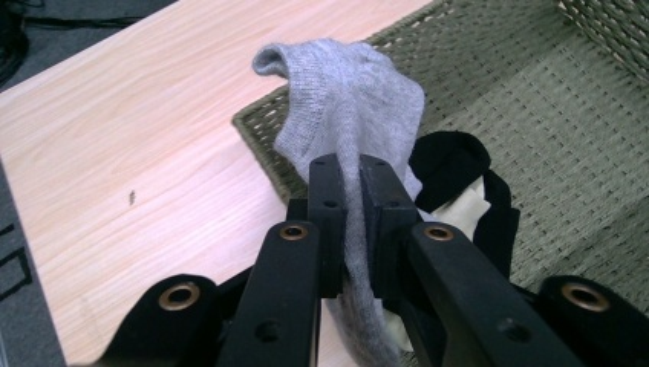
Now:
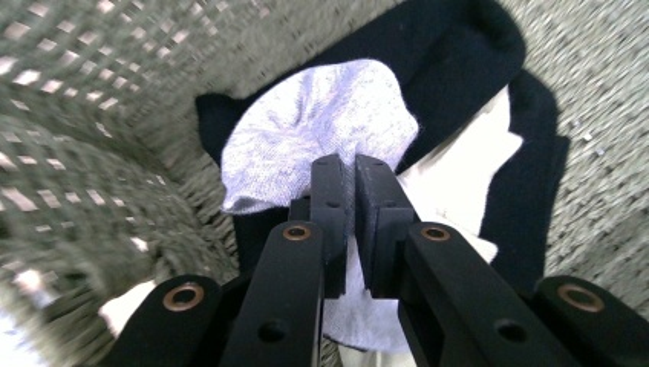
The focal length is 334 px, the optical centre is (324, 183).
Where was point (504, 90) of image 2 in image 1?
[480, 178]
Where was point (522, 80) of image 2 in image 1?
[490, 175]
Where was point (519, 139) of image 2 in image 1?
[490, 204]
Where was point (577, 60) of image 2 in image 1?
[523, 172]
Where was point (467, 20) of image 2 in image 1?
[463, 146]
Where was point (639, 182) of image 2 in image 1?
[562, 241]
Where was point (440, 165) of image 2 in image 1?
[448, 213]
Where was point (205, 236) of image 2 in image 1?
hidden
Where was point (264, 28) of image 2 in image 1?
hidden
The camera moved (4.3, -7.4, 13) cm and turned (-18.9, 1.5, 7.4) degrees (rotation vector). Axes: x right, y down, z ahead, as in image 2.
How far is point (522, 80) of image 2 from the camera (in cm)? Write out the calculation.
Match in image 1: (490, 175)
Lens distortion: small
Corrected for the turn = (490, 175) rotated by (18.9, -1.5, -7.4) degrees = (481, 38)
Parallax in y = 38 - 80 = -42 px
Pixels from centre = 38 - 183 = -145 px
Depth = (focal length · move down - pixels from centre · move ahead) / parallax = (334 · (-7.4) - (-145) · 13) / (-42) = (-2471.6 - (-1885)) / (-42) = -586.6 / (-42) = 14.0 cm
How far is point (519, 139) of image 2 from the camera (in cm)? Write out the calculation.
Match in image 1: (490, 204)
Lens distortion: small
Corrected for the turn = (490, 204) rotated by (18.9, -1.5, -7.4) degrees = (480, 70)
Parallax in y = 70 - 139 = -69 px
Pixels from centre = 70 - 183 = -113 px
Depth = (focal length · move down - pixels from centre · move ahead) / parallax = (334 · (-7.4) - (-113) · 13) / (-69) = (-2471.6 - (-1469)) / (-69) = -1002.6 / (-69) = 14.5 cm
